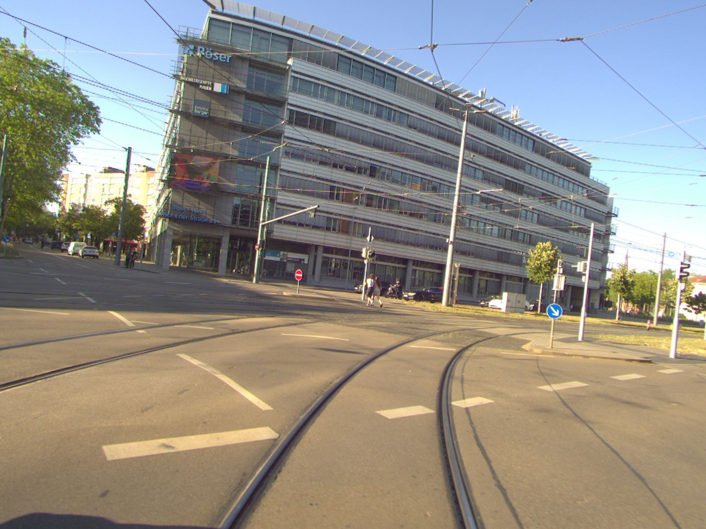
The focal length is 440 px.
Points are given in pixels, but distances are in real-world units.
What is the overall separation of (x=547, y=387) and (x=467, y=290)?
175 feet

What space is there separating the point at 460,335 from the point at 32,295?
41.7 ft

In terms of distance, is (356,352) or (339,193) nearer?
(356,352)

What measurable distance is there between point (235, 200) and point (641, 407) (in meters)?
43.1

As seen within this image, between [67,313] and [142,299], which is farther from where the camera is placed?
[142,299]

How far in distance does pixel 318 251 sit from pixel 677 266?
116ft

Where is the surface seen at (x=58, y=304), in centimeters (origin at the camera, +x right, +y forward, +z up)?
(-745, 1109, -98)

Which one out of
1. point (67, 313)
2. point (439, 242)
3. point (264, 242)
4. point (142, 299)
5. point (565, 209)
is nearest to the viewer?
point (67, 313)

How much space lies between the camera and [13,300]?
11.0 metres

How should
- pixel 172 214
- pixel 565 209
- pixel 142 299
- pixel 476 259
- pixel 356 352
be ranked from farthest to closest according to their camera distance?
pixel 565 209, pixel 476 259, pixel 172 214, pixel 142 299, pixel 356 352

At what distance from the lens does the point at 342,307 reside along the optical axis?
67.4ft

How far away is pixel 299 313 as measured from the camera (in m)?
15.6

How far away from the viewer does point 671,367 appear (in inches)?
469

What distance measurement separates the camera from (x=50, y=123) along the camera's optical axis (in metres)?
39.4

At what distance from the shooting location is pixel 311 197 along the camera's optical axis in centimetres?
4535

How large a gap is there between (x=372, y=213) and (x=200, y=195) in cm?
1805

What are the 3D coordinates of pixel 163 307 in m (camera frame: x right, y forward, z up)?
(-5.62, 12.98, -1.24)

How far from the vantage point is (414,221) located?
169ft

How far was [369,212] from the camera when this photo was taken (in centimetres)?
4855

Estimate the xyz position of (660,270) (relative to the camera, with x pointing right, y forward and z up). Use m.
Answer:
(32.88, 46.21, -0.64)

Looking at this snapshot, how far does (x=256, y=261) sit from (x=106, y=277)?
18.6 meters

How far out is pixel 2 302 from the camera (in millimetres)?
10969

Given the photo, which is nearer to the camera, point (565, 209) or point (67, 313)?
point (67, 313)
